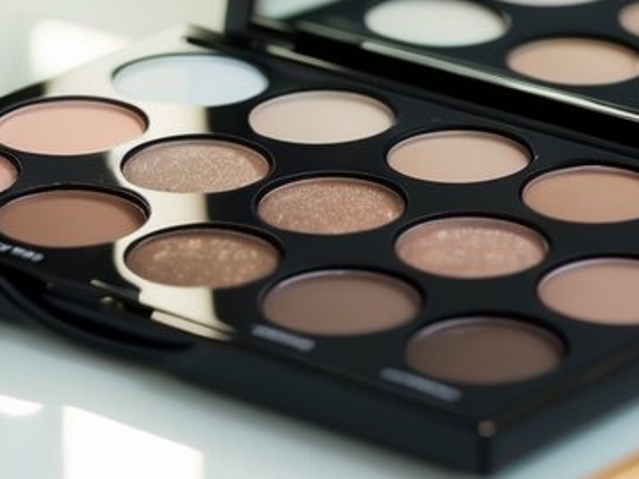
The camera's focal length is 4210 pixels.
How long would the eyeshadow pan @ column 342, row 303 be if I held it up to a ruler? Around 2.3 centimetres
